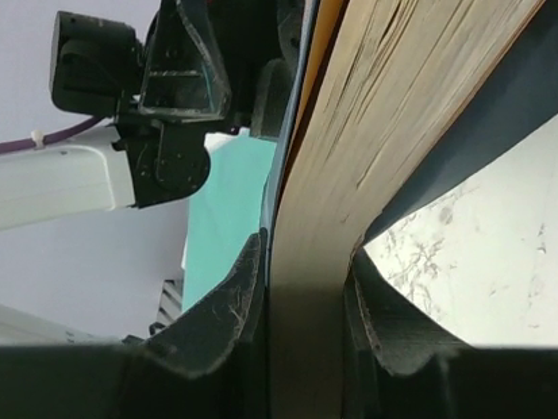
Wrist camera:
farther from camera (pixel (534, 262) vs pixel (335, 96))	pixel (534, 262)
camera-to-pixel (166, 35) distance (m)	0.30
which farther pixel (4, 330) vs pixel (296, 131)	pixel (4, 330)
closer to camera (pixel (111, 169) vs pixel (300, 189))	pixel (300, 189)
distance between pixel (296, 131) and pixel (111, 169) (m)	0.34
